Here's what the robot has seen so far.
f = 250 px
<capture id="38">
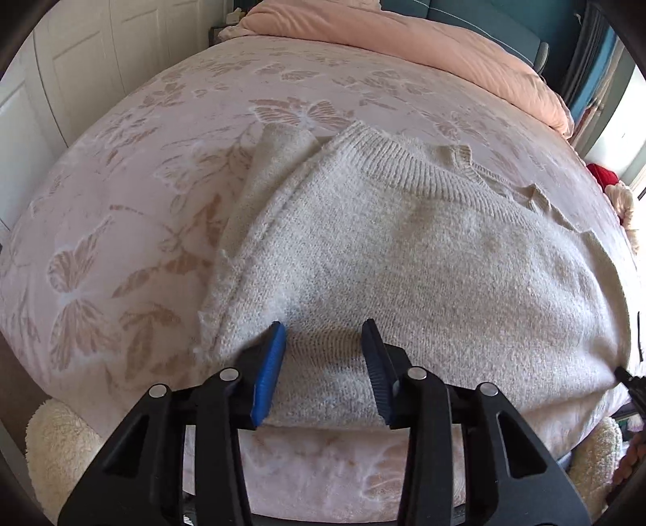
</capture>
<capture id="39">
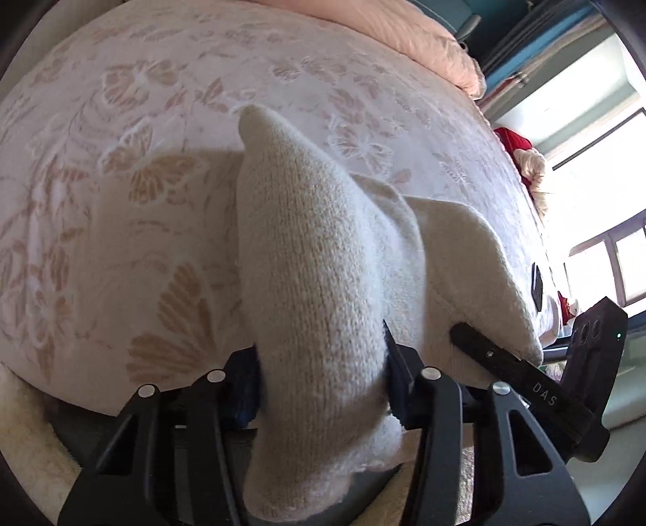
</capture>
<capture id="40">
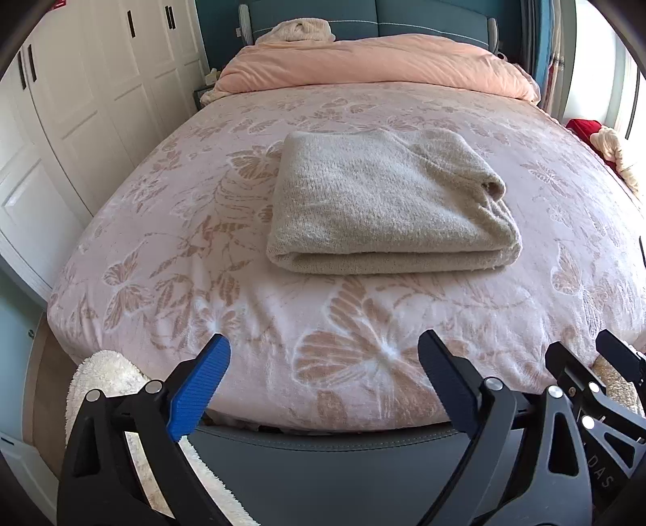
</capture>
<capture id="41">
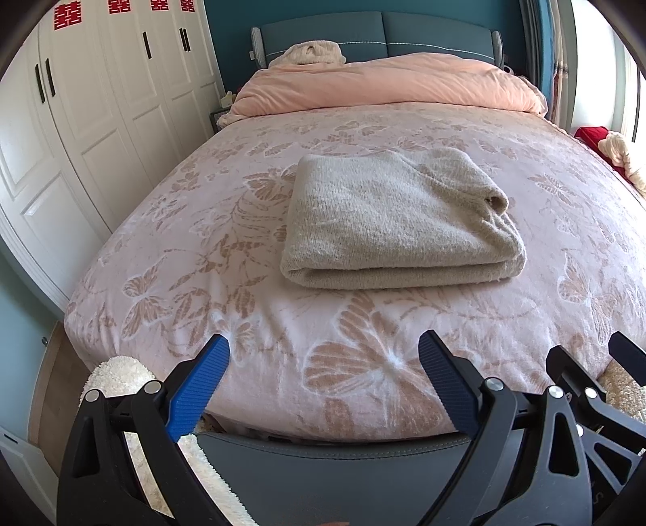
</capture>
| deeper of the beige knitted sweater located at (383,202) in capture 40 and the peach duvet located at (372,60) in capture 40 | The peach duvet. |
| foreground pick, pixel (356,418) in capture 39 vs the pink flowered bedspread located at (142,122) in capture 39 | Pixel (356,418) in capture 39. |
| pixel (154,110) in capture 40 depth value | 1052 mm. |
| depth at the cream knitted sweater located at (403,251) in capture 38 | 146 mm. |
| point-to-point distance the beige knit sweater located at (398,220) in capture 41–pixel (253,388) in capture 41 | 204 mm. |
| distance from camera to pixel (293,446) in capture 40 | 176 mm. |
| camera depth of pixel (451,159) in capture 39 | 462 mm. |
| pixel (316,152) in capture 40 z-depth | 252 mm. |
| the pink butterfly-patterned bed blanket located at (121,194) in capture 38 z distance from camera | 170 mm. |
